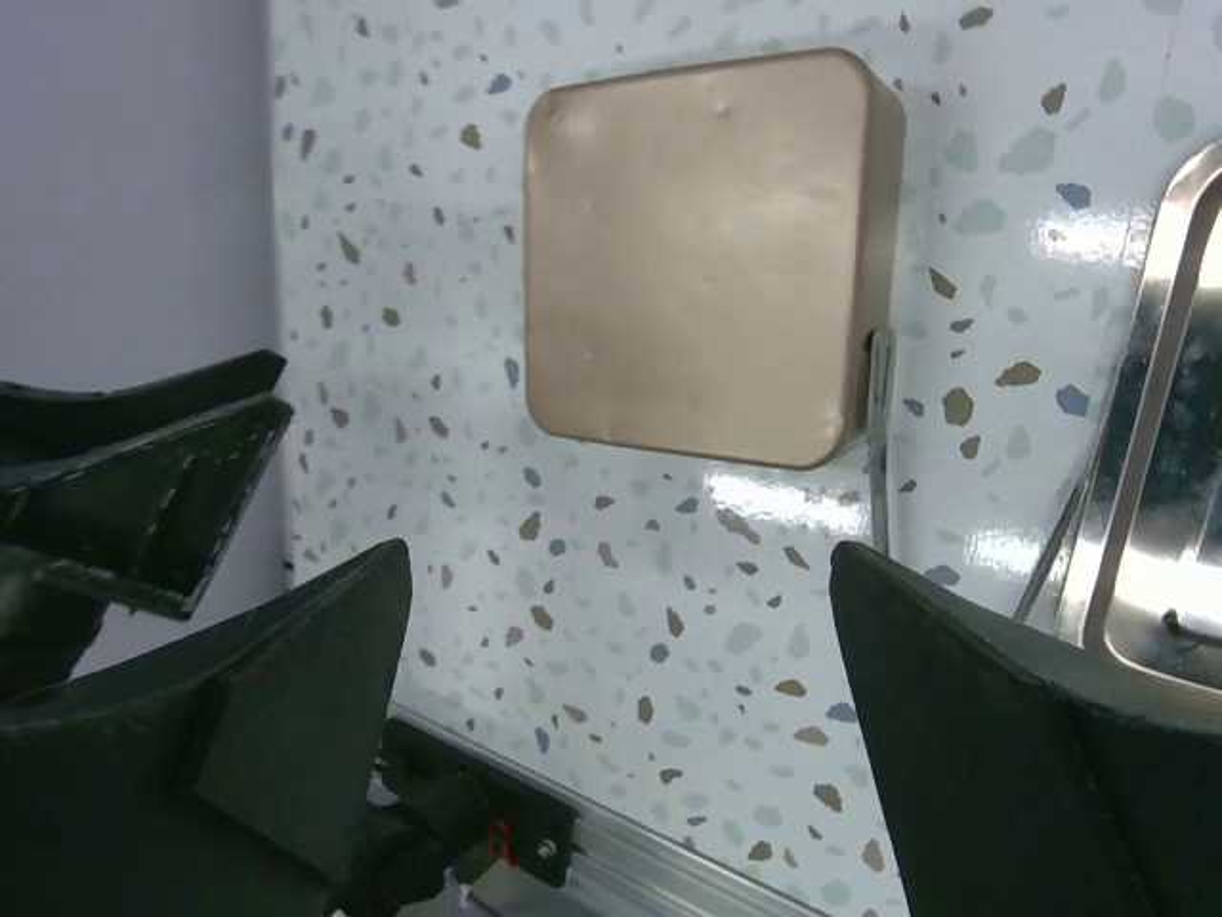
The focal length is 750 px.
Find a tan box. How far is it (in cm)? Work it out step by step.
Location: (711, 205)
Edges: (715, 65), (715, 455)
Size in pixels = 455 - 65 = 390 px
Real size ~ 17.9 cm
Depth = focal length * real size / size in pixels = 750 * 17.9 / 390 = 34.4 cm
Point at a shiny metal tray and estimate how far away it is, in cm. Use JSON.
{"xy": [1142, 577], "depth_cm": 34.0}
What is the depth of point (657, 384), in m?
0.382
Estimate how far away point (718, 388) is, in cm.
36.5
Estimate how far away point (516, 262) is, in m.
0.496
